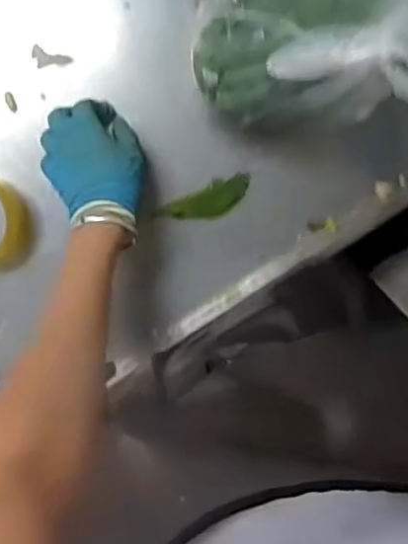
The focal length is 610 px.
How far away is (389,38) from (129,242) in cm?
27.3

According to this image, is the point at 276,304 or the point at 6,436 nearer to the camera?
the point at 6,436

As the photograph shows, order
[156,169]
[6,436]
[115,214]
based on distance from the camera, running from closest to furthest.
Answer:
1. [6,436]
2. [115,214]
3. [156,169]

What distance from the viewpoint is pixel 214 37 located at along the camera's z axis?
0.520 m

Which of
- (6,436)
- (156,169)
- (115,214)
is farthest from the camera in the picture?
(156,169)

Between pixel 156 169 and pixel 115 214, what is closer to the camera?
pixel 115 214

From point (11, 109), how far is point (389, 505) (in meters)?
0.536

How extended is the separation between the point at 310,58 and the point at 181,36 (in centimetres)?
21.7

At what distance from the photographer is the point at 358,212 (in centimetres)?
67.7

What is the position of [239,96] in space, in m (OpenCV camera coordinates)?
(0.033, -0.163, 0.554)

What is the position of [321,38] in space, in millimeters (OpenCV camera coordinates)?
(93, -183, 464)

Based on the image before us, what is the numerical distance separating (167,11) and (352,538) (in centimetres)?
54.1

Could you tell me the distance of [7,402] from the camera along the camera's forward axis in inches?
16.98

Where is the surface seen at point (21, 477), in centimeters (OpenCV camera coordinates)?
(-10.9, 12.1, 38.4)

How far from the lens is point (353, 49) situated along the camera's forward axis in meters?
0.457

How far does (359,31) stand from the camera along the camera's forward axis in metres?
0.456

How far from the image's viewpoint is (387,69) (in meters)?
0.455

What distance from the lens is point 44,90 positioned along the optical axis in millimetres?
632

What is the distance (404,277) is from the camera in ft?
3.314

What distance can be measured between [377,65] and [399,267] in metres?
0.664

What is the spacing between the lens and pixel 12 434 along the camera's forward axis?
1.354ft

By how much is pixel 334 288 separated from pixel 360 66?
222mm

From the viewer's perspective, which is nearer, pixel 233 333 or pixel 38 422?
pixel 38 422
